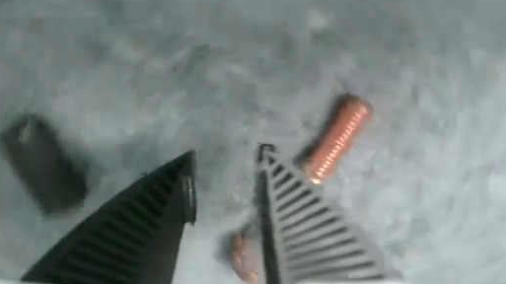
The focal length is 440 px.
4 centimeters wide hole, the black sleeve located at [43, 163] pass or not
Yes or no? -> yes
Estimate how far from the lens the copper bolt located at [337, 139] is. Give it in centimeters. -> 13.9 centimeters
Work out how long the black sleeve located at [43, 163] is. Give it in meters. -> 0.035 meters
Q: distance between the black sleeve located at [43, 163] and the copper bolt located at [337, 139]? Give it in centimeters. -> 9.5 centimeters
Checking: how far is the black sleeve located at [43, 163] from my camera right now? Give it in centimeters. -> 14.7 centimeters
